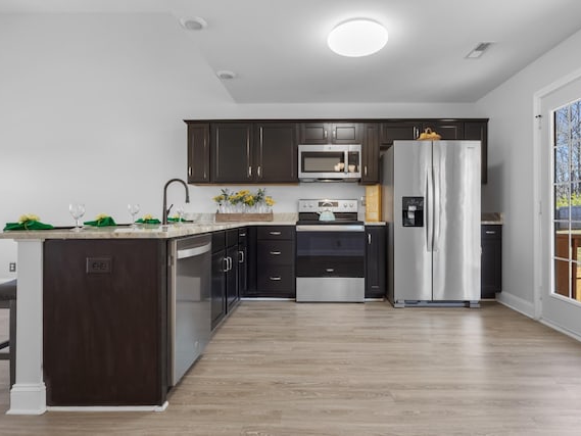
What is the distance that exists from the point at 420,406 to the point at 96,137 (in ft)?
15.7

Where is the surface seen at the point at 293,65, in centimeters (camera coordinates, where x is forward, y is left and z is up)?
(338, -3, 147)

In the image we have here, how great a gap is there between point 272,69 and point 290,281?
2286 millimetres

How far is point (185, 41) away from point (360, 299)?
12.7 feet

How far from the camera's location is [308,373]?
2.11 meters

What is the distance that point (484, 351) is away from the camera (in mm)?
2421

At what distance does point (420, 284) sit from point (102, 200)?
4092 millimetres

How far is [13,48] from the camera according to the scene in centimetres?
465

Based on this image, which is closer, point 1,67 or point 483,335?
point 483,335

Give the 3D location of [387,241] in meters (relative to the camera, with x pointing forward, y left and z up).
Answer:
(4.01, -1.12, -0.27)

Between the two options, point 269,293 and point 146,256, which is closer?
point 146,256

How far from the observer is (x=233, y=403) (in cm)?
177

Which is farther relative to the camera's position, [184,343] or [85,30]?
[85,30]

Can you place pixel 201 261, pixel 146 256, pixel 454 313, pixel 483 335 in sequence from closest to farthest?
pixel 146 256 < pixel 201 261 < pixel 483 335 < pixel 454 313

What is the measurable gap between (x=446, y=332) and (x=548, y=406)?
1.16 meters

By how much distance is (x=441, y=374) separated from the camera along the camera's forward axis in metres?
2.07

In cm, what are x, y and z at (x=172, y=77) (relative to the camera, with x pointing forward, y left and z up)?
(459, 154, 183)

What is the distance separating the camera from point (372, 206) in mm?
4493

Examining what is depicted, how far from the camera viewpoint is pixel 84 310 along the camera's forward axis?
5.50ft

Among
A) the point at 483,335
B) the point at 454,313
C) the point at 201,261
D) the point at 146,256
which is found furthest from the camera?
the point at 454,313

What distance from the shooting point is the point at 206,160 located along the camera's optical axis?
429 cm

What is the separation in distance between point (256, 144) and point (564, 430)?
3698 millimetres

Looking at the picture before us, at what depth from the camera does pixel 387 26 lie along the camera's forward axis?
263 cm
